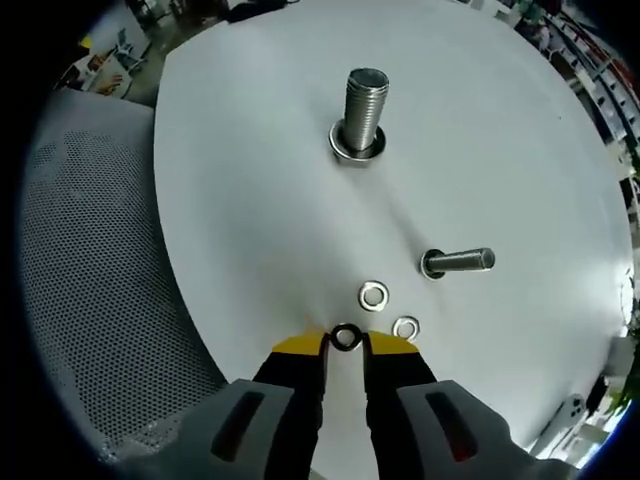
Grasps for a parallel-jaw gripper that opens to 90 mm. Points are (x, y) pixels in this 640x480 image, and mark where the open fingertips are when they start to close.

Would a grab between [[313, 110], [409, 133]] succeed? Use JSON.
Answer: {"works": true}

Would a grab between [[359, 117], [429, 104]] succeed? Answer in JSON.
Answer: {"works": false, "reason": "finger_hits_object"}

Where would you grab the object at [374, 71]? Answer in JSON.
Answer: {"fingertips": [[325, 114], [398, 127]]}

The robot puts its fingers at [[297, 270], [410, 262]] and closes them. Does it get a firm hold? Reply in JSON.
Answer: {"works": false, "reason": "misses"}

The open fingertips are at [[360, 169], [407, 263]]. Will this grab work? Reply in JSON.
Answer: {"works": false, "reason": "misses"}

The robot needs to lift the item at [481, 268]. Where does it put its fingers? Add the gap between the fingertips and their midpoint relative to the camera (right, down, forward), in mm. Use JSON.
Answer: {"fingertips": [[430, 216], [470, 302]], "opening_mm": 52, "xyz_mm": [61, 10, 98]}

